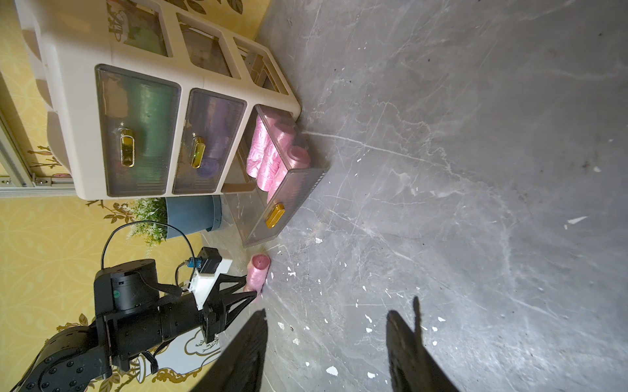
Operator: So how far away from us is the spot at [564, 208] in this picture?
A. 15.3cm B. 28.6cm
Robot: A.
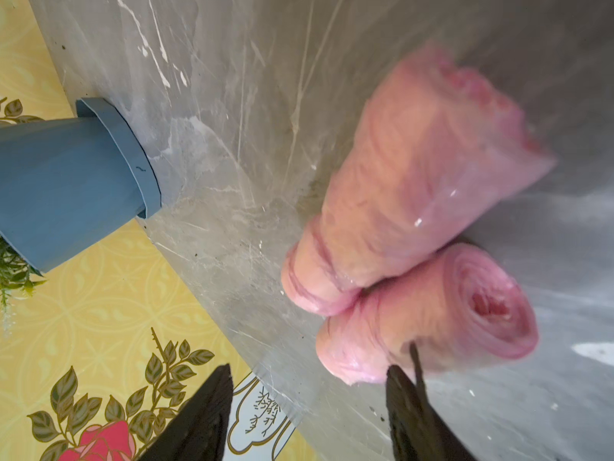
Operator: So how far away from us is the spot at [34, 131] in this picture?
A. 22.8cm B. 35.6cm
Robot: A.
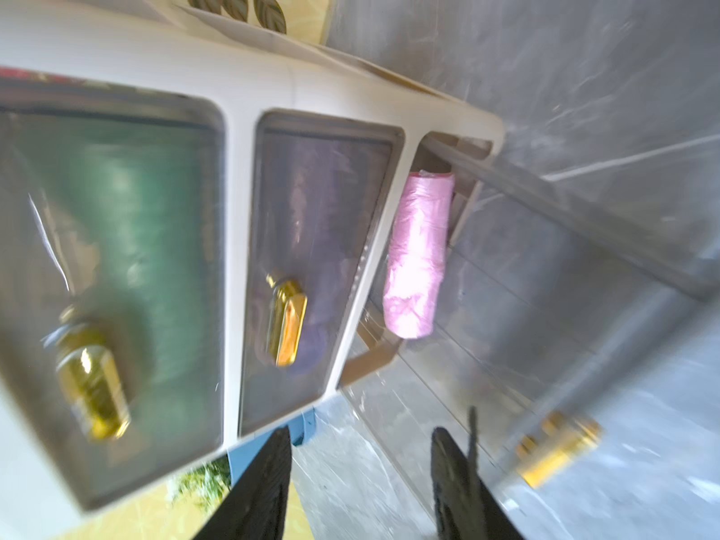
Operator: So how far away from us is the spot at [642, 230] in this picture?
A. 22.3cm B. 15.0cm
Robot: B.
